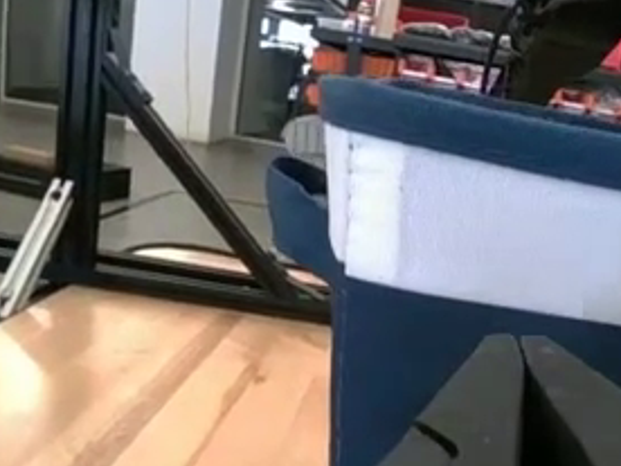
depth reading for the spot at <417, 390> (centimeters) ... 15
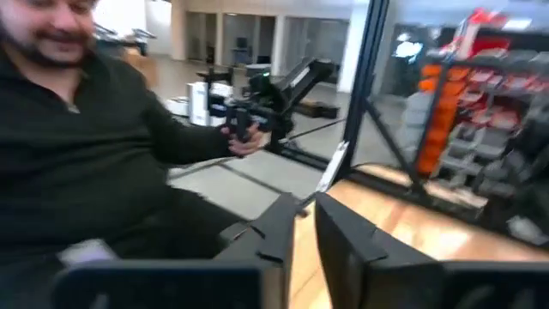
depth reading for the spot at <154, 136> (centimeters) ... 61
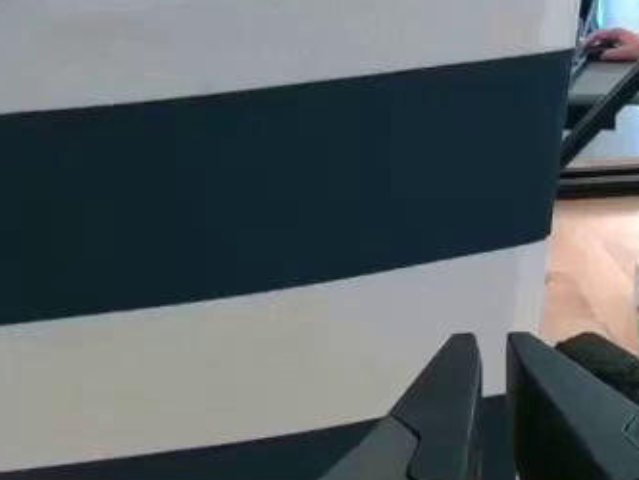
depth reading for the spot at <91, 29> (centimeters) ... 17
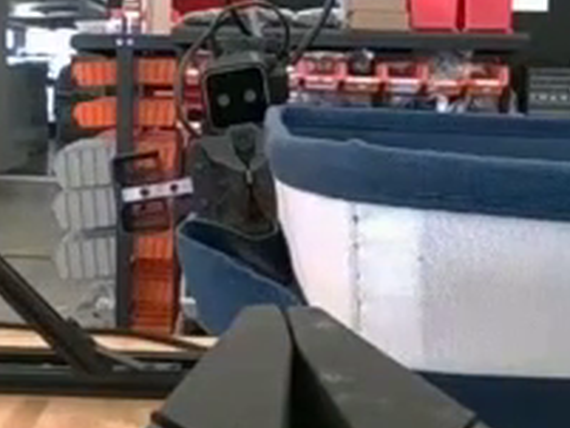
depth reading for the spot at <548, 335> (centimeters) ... 17
